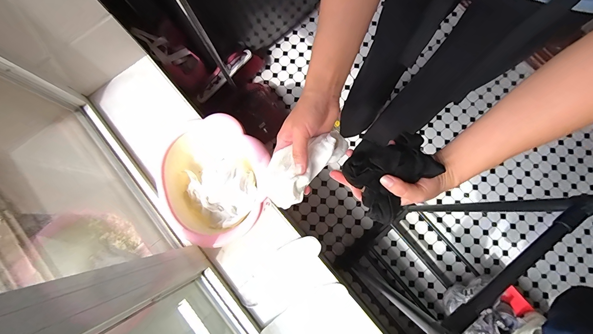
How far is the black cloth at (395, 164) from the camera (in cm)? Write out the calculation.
Opposite edges: (361, 199), (423, 140)
Physical size ≈ 11.4 cm
Size in the image = √((423 - 361)² + (199 - 140)²) = 86 px
Focal length ≈ 280 px
Depth = focal length × physical size / size in the image = 280 × 11.4 / 86 = 37.1 cm
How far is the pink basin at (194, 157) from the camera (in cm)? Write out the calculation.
Opposite edges: (215, 113), (215, 247)
Physical size ≈ 34.3 cm
Size in the image = 247 - 113 = 134 px
Depth = focal length × physical size / size in the image = 280 × 34.3 / 134 = 71.7 cm
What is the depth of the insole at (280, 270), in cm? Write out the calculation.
Opposite edges: (241, 300), (317, 239)
Physical size ≈ 25.6 cm
Size in the image = √((317 - 241)² + (300 - 239)²) = 97 px
Depth = focal length × physical size / size in the image = 280 × 25.6 / 97 = 73.9 cm
